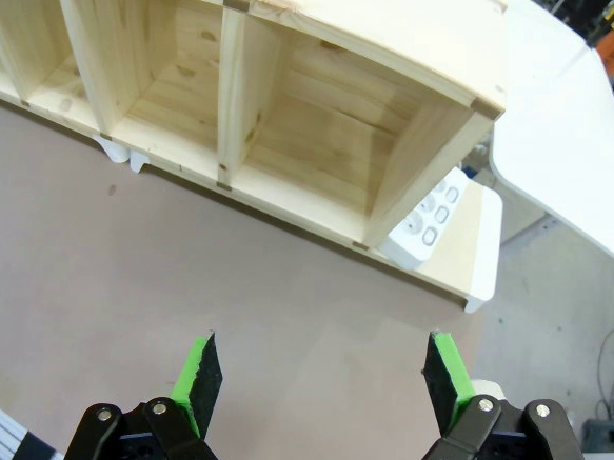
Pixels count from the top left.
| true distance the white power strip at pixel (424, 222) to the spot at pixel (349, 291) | 139mm |
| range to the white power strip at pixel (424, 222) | 486mm |
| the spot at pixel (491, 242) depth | 548mm |
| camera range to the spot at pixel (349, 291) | 521mm |
